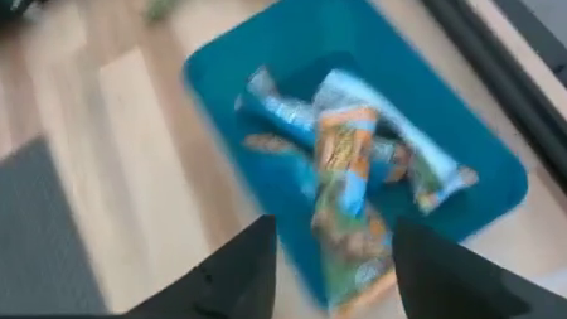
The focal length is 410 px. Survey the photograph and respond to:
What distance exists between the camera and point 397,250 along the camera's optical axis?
0.100 meters

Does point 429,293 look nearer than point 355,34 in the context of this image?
Yes

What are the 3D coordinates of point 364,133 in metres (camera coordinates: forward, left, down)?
(0.247, -0.049, -0.016)

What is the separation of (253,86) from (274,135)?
0.130 feet

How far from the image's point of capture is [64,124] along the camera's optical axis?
350 mm

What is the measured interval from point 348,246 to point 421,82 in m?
0.113

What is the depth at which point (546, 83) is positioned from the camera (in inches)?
10.59

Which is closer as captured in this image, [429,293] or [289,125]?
[429,293]

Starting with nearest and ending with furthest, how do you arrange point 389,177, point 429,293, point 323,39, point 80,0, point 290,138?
point 429,293 < point 389,177 < point 290,138 < point 323,39 < point 80,0

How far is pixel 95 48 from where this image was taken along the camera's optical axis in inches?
14.71

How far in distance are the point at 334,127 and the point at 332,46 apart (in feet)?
0.266

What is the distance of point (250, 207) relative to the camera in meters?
0.291

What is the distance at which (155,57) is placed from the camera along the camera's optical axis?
1.169 feet

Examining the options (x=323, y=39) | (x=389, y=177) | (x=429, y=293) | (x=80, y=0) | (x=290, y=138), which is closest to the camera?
(x=429, y=293)

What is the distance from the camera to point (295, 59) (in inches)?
11.84

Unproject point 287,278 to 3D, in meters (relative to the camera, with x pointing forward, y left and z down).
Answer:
(0.269, -0.003, 0.078)

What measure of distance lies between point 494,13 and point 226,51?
199 mm

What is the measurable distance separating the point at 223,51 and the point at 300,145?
7.9 cm

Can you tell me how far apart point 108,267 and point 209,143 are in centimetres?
11.5

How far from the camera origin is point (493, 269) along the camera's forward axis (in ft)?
0.242

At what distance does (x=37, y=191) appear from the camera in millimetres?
331

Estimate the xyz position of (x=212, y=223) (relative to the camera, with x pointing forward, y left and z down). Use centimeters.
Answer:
(29.2, 5.0, 4.5)

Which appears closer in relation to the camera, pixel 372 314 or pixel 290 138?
pixel 372 314
